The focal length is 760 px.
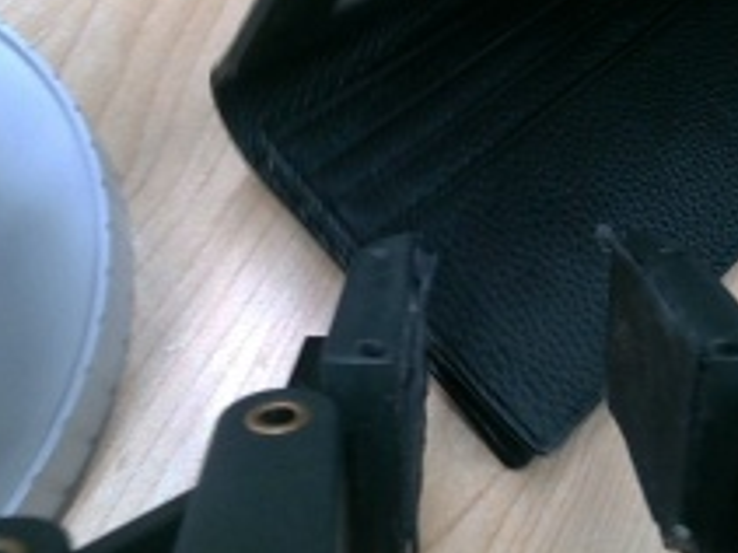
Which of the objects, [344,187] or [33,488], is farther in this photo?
[344,187]

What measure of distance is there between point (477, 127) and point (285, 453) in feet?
0.401

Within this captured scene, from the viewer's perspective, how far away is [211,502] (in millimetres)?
63

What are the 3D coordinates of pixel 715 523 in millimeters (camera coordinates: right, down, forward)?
(36, 26, 77)

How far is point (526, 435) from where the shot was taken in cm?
15.0

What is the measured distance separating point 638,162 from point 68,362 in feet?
0.427

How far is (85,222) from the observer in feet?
0.515

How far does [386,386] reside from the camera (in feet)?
0.247

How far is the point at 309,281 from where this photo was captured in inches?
6.59

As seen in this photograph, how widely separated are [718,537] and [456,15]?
0.466ft

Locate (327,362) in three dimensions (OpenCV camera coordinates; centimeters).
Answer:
(-0.4, 0.8, 7.7)

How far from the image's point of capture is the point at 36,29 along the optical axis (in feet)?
0.628

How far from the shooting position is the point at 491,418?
0.500 ft

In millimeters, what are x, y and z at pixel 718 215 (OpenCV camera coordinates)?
(82, -14, 171)

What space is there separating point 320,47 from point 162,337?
72 mm

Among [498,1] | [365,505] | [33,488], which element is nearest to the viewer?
[365,505]

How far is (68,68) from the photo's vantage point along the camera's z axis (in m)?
0.187

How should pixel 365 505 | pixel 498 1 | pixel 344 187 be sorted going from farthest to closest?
pixel 498 1, pixel 344 187, pixel 365 505

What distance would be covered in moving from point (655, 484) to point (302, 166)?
106 mm

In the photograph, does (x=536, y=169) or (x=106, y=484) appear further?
(x=536, y=169)

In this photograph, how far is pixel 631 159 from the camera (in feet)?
0.574

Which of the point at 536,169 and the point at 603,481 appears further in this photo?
the point at 536,169

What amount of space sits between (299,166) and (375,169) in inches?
0.66
